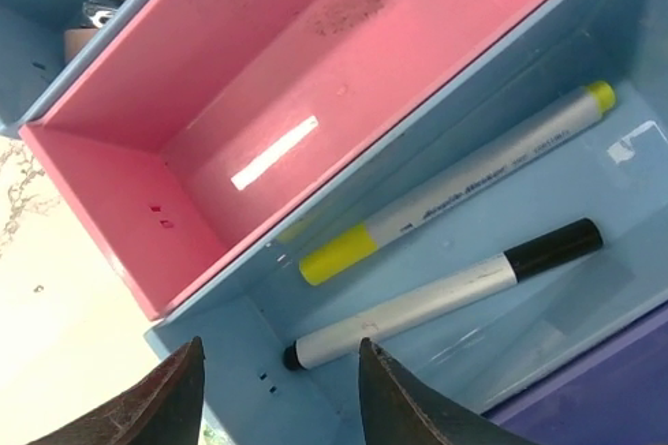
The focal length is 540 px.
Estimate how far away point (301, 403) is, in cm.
20.2
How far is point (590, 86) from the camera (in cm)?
17.8
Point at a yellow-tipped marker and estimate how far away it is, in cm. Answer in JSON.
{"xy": [467, 180], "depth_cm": 19.5}
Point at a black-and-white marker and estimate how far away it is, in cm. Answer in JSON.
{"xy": [440, 298], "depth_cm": 19.9}
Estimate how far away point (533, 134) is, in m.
0.188
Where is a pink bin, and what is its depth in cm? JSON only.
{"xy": [262, 78], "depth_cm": 21.4}
